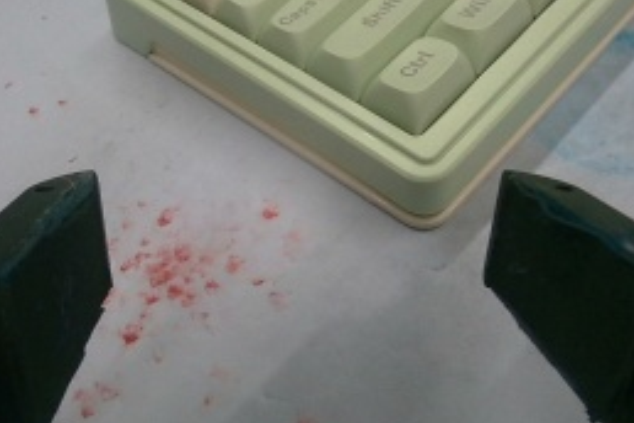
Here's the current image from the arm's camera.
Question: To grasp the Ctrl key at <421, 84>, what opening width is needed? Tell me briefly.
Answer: Close to 2.2 centimetres.

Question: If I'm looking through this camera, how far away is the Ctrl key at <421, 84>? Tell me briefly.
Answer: 12.2 centimetres.

